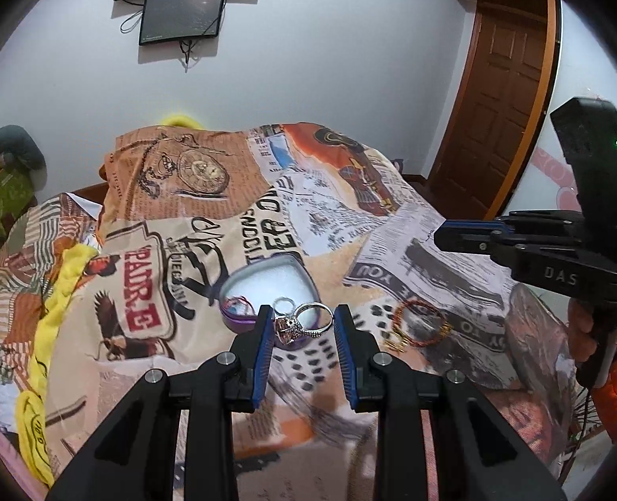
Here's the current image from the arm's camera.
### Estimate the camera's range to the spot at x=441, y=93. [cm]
152.9 cm.

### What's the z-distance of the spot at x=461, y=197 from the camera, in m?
1.718 m.

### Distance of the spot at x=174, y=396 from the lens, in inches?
2.4 in.

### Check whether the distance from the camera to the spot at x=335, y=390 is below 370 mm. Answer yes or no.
Yes.

